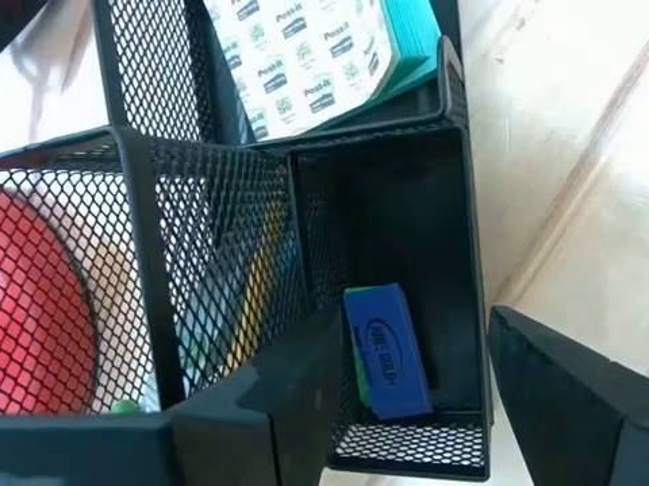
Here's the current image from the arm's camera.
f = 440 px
How far is the fingertip position from the blue eraser-like block @ (388, 353)? Roughly is fine. It's 5 centimetres.
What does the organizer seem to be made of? It seems to be made of black metal mesh.
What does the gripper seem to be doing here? It seems to be placing a small item into the desk organizer or picking one out of it.
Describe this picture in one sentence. A black mesh desk organizer sits on a light surface, with a blue block with a green edge in one compartment, a pad of Post-it notes in another, and dark gripper jaws at the bottom of the view.
